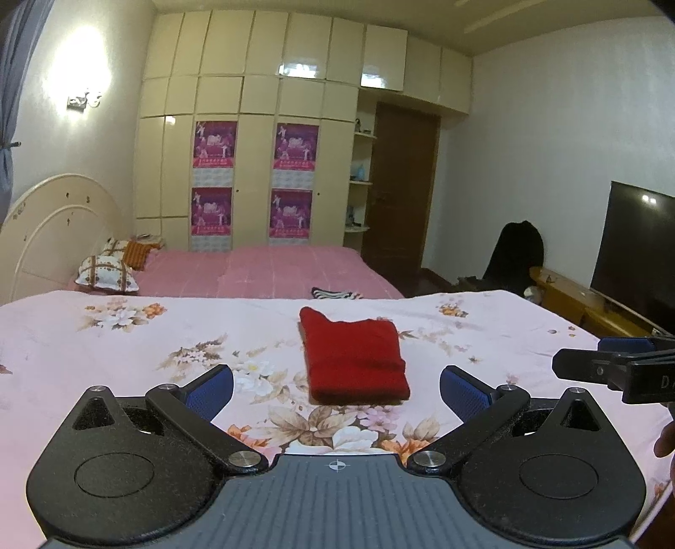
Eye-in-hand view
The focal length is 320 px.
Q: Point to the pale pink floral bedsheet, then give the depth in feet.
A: column 127, row 351, 1.9 feet
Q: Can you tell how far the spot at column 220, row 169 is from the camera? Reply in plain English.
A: About 8.7 feet.
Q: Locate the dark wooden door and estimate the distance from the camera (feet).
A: column 401, row 190, 12.1 feet
